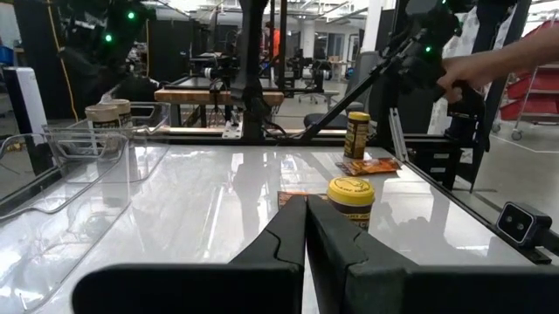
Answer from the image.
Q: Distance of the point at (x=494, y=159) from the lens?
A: 3.221 m
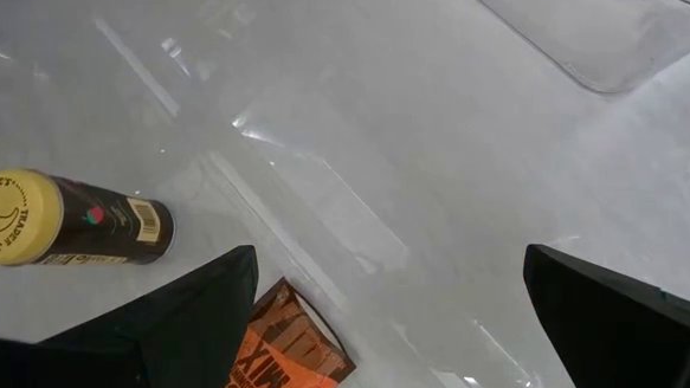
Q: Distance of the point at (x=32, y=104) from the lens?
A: 0.350 m
